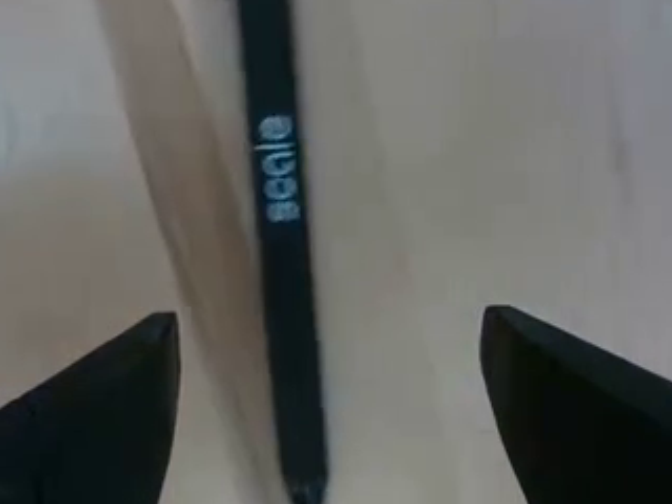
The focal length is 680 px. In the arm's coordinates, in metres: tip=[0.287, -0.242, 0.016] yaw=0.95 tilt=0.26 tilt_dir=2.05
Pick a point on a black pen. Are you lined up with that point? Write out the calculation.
Black pen: at (276, 181)
Spot straight below the gripper: (309, 314)
Gap right in the picture ~ -0.006 m
Gap up in the picture ~ 0.024 m
Picture right, in the arm's axes = (cos(yaw), sin(yaw)) = (cos(0.95), sin(0.95)) = (0.582, 0.813)
Picture up, in the arm's axes = (-sin(yaw), cos(yaw)) = (-0.813, 0.582)
Move = gap right * picture right + gap up * picture up = -0.006 * (0.582, 0.813) + 0.024 * (-0.813, 0.582) = (-0.023, 0.009) m
Target = tip + move = (0.287, -0.242) + (-0.023, 0.009) = (0.264, -0.233) m
Length of the move = sqrt((-0.023)**2 + 0.009**2) = 0.025 m
Lined up (within 0.02 m)? 0.025 >= 0.02, so no
